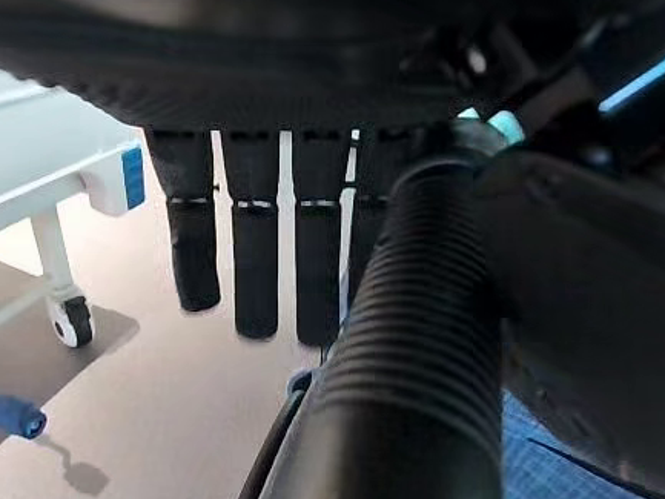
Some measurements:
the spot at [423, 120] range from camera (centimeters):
7.6
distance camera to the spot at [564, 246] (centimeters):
5.5
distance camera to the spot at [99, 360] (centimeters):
66.2
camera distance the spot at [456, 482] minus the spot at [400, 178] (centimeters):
-4.1
